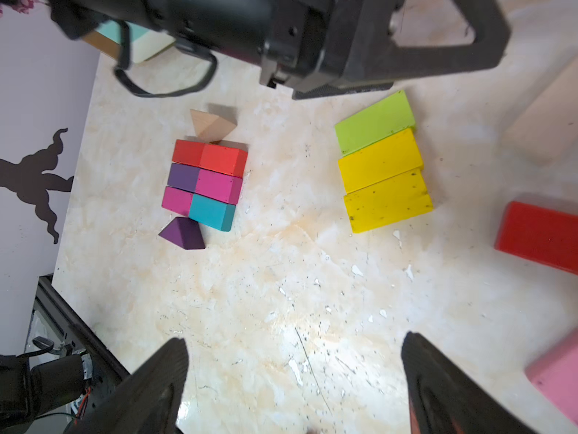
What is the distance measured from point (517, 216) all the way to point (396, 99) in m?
0.112

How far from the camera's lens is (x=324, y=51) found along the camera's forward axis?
9.0cm

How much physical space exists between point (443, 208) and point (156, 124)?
0.412m

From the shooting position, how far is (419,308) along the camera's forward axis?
0.184 m

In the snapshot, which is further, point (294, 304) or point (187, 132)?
point (187, 132)

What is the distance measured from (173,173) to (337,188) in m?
0.229

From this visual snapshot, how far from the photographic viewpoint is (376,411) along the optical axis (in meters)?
0.194

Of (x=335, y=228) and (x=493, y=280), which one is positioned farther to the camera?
(x=335, y=228)

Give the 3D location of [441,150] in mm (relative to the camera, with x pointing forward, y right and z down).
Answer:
(185, 117, -48)

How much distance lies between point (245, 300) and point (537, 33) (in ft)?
1.031

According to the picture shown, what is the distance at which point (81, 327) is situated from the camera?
0.462m

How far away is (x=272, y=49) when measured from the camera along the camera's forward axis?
3.90 inches

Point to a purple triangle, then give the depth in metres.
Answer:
(183, 235), 0.291 metres

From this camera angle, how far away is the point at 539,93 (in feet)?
0.517

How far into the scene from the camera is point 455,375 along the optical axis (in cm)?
7.1

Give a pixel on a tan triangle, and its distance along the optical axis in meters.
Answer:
[213,124], 0.281 meters

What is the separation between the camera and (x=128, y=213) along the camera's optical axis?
0.412m

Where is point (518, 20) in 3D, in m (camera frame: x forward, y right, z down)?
(0.166, 0.162, -0.129)

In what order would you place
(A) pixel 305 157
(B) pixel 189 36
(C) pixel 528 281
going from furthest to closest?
1. (A) pixel 305 157
2. (C) pixel 528 281
3. (B) pixel 189 36
